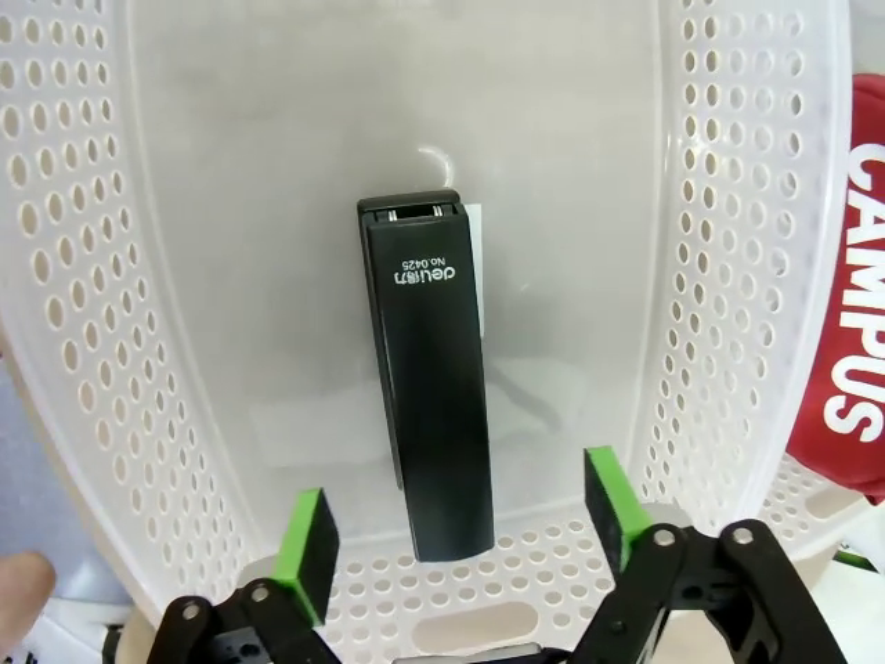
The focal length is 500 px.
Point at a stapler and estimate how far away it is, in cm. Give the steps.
Position in the image: (425, 403)
Edges: (382, 383), (482, 370)
Size in the image = sqrt((482 - 382)^2 + (383 - 370)^2) = 101 px
True size ≈ 2.8 cm
Depth = focal length * true size / size in the image = 500 * 2.8 / 101 = 13.9 cm
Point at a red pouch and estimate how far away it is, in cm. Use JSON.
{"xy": [858, 292], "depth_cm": 17.6}
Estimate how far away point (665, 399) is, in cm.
20.0
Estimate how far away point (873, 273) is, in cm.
16.7
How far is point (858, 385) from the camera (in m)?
0.192
